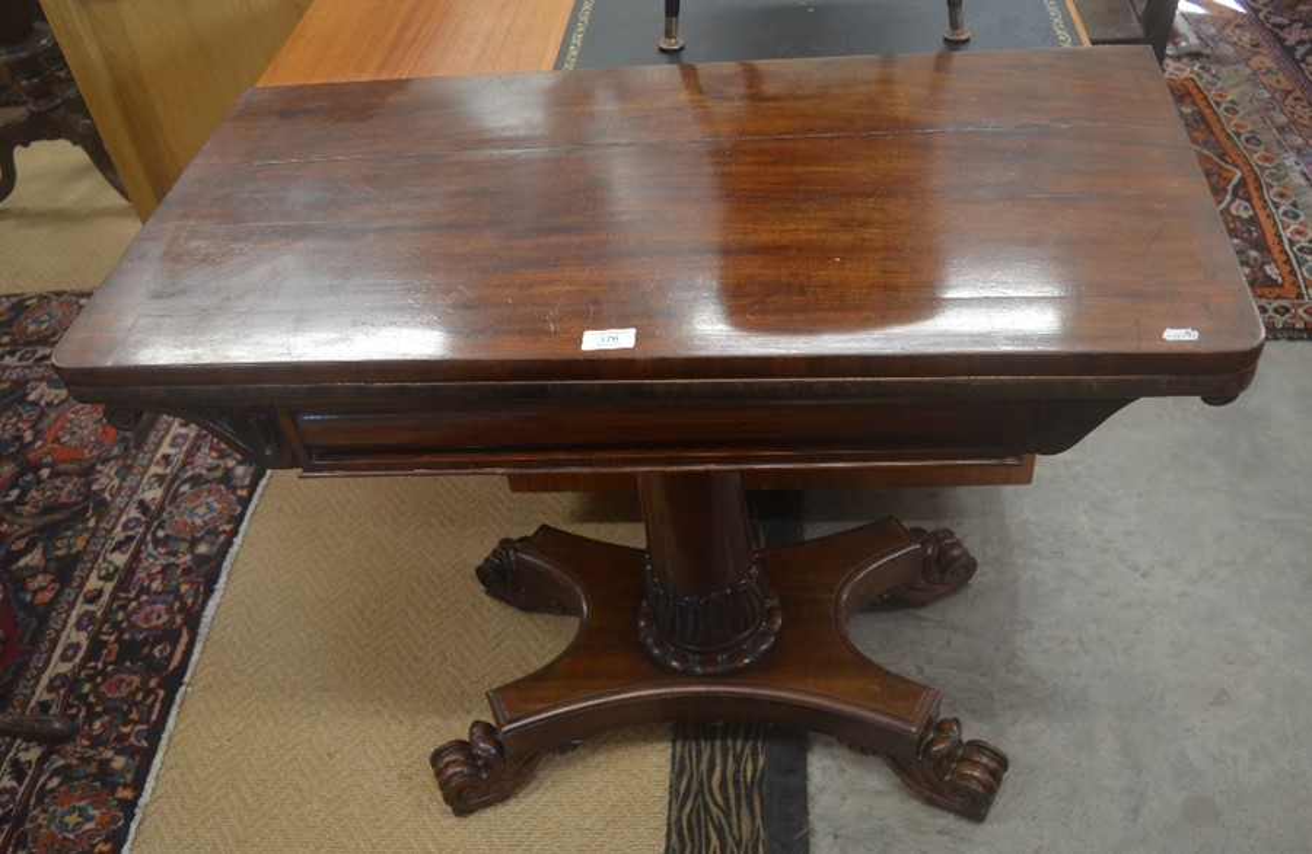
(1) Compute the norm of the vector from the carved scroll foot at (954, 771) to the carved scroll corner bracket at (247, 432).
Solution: Approximately 0.75 m.
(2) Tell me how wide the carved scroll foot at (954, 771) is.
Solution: Approximately 0.11 m.
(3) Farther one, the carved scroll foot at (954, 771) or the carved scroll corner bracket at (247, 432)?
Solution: The carved scroll foot.
